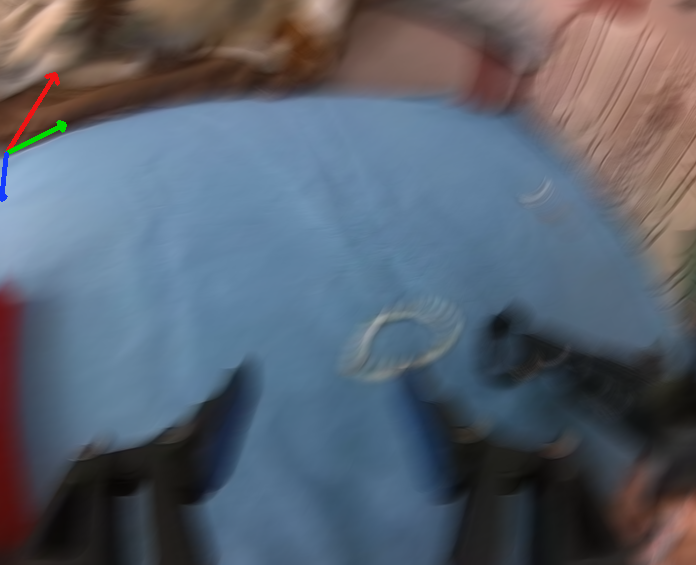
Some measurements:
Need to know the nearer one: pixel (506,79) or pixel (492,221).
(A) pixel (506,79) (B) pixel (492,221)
B
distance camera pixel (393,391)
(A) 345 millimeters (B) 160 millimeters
B
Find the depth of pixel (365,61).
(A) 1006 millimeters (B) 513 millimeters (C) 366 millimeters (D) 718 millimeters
C
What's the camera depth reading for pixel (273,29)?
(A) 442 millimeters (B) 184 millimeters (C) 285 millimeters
C
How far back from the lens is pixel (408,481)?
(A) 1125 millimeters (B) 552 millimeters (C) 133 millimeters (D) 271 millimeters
C
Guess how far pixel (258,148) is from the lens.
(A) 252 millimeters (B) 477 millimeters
A
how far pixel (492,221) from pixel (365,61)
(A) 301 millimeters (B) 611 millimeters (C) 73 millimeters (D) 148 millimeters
A
